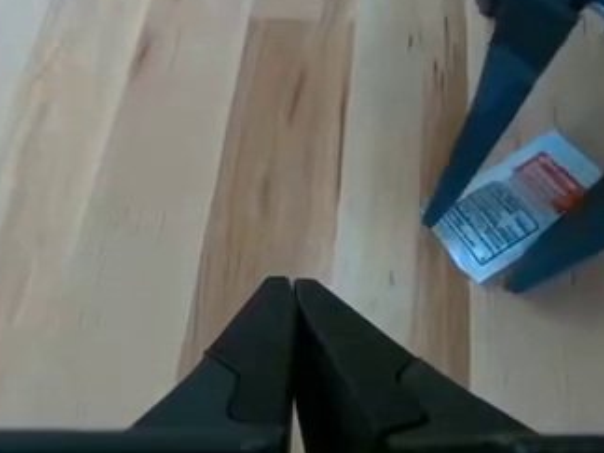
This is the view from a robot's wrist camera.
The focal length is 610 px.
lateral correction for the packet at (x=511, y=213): Right
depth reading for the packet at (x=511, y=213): 8.0 inches
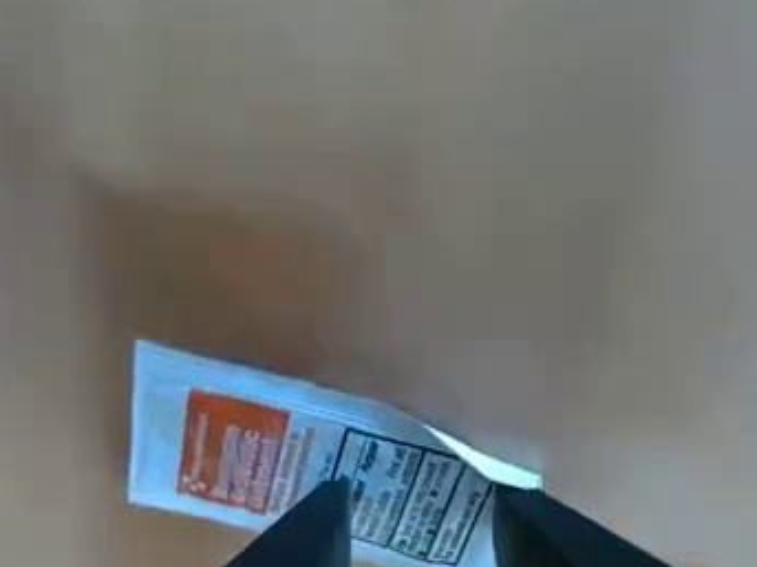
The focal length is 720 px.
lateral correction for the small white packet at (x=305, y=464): Left
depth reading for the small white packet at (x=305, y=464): 4.3 inches
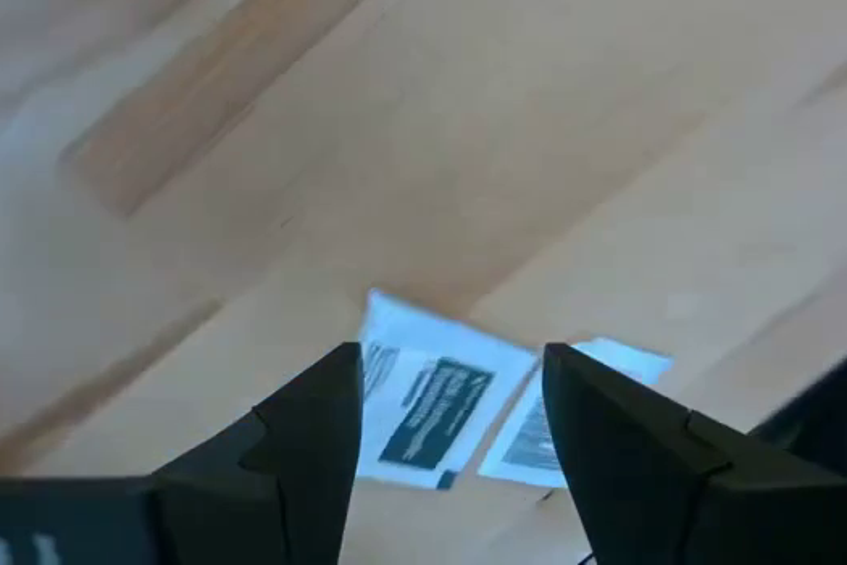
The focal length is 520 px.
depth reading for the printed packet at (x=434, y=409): 6.6 inches
